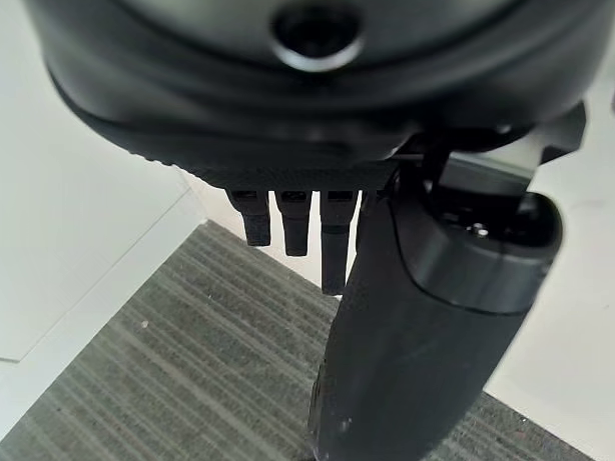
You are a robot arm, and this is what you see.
A string stretched from the spot at pixel (144, 315) to the spot at pixel (534, 121) would measure 65.0 centimeters.
In camera coordinates, the spot at pixel (581, 183) has a depth of 15.3 centimeters.
The spot at pixel (44, 158) is at a depth of 37.2 centimeters.
In camera coordinates, the spot at pixel (315, 407) has a depth of 8.7 centimeters.
The spot at pixel (153, 383) appears at a camera distance of 51.8 centimeters.
Measured from the camera, the spot at pixel (230, 40) is 4.6 centimeters away.
Out of the spot at pixel (144, 315) and the spot at pixel (534, 121), the one further from the camera is the spot at pixel (144, 315).
